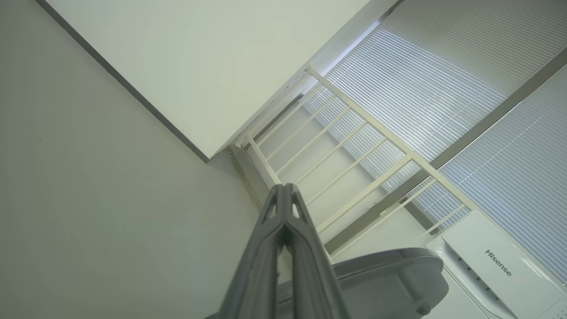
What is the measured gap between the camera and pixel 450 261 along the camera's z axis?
0.39 m

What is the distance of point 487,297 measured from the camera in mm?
355

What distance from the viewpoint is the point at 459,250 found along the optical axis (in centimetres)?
38.9

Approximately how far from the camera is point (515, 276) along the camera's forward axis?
1.145ft

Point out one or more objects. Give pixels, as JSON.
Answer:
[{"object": "white railing", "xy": [403, 165]}]

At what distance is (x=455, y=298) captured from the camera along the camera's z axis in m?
0.37

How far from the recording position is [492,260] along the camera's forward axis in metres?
0.37
